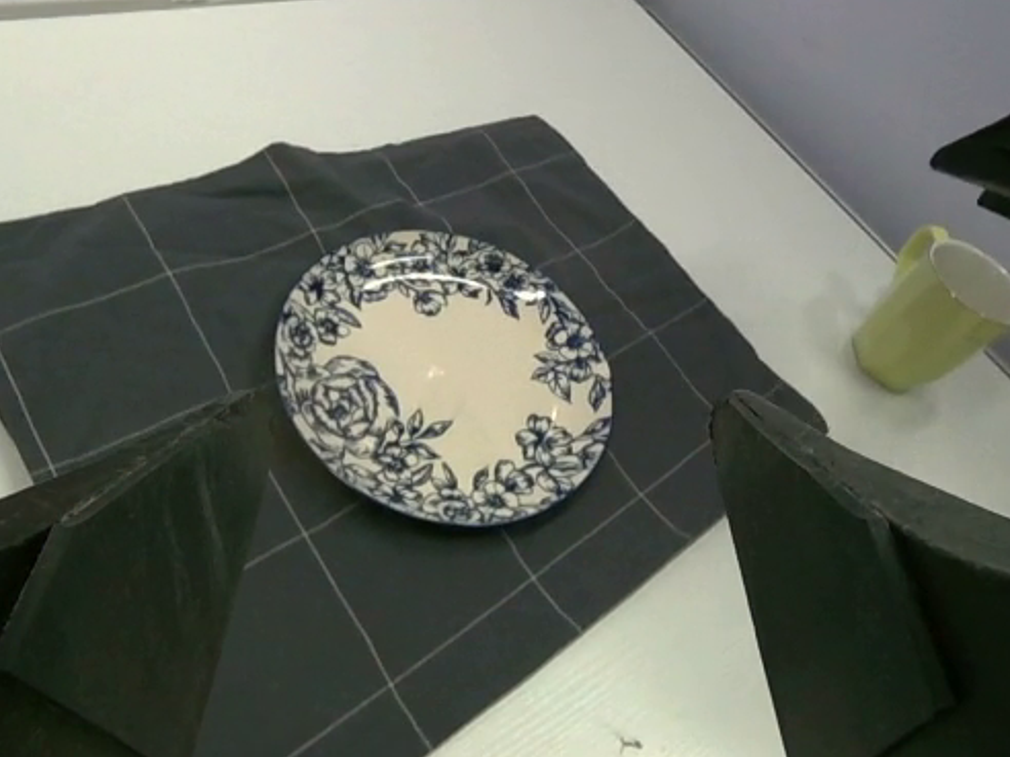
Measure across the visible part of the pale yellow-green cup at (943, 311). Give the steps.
True size ≈ 12.8 cm
Endpoints: (891, 389), (983, 253)
Apparent size = √((983 − 891)² + (389 − 253)²) = 164 px
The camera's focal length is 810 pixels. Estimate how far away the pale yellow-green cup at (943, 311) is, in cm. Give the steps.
Distance from the camera = focal length × true size / apparent size = 810 × 12.8 / 164 = 63.2 cm
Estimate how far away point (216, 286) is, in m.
0.481
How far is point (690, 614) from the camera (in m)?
0.472
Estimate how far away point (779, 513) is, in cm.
11.3
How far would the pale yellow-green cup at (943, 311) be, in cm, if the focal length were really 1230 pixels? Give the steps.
Distance from the camera = focal length × true size / apparent size = 1230 × 12.8 / 164 = 96.0 cm
